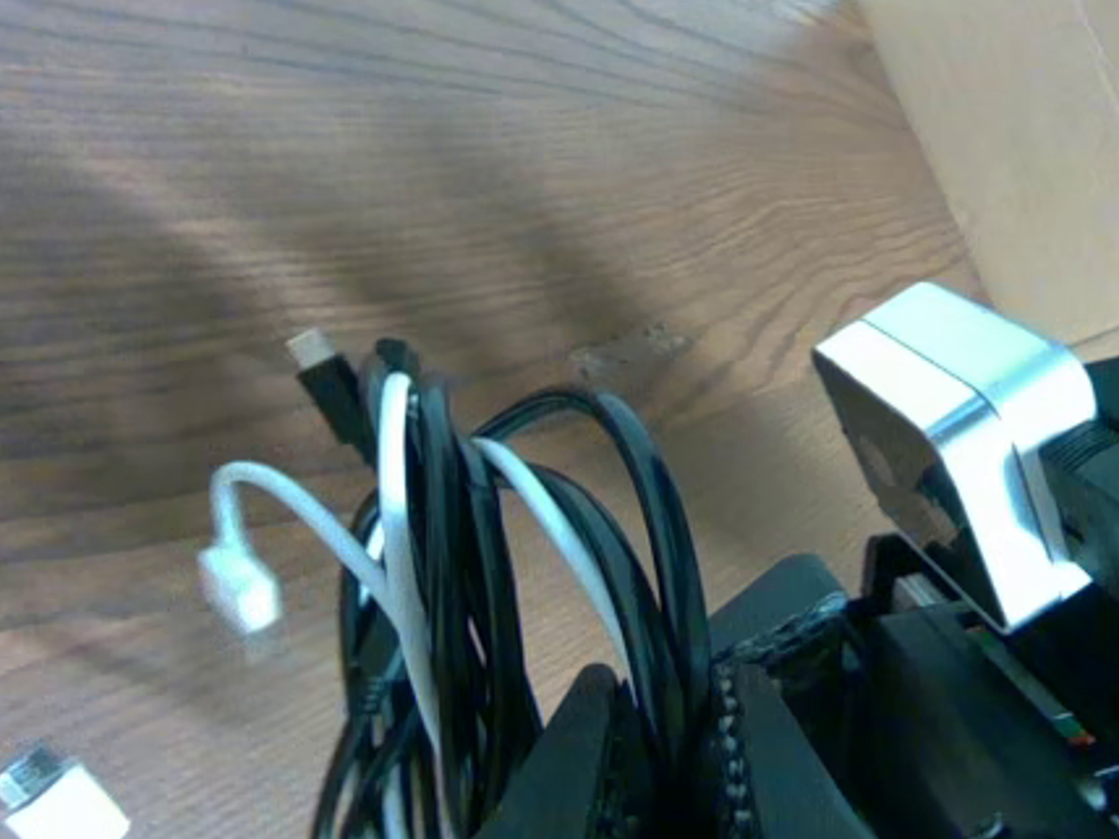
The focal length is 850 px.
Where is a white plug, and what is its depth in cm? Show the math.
Pixel: (236, 578)
Edges: (205, 551), (275, 621)
Size in the image = √((275 - 205)² + (621 - 551)²) = 99 px
Actual size ≈ 3.1 cm
Distance = focal length × actual size / size in the image = 850 × 3.1 / 99 = 26.6 cm
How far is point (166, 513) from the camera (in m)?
0.262
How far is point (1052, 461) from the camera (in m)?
0.107
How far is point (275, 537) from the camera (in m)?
0.283
